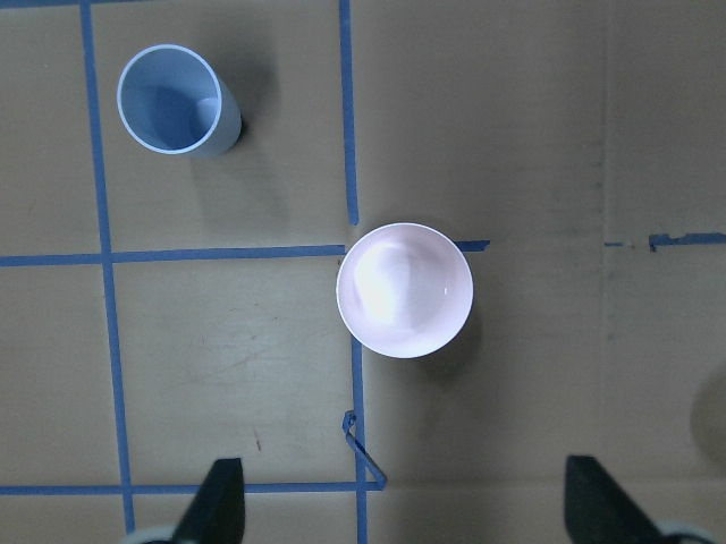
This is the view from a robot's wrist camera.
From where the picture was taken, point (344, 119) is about 19.2 in away.
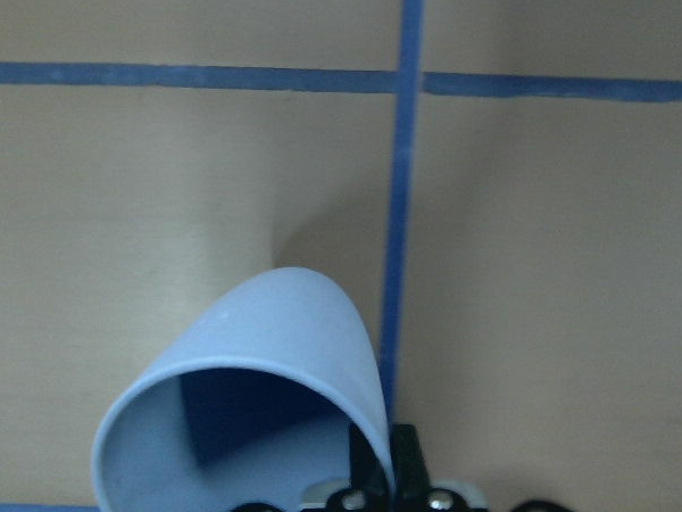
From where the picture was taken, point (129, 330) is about 10.9 in away.
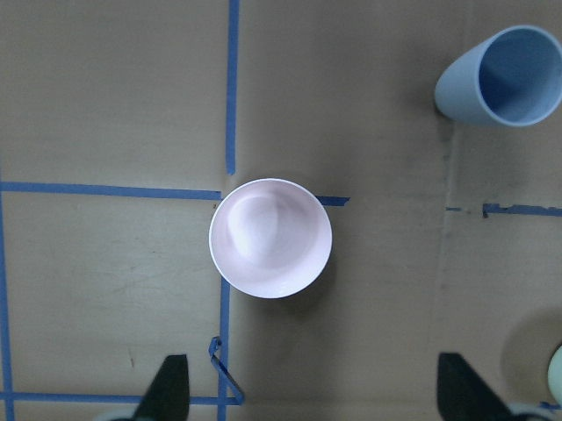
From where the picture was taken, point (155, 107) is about 16.3 in away.
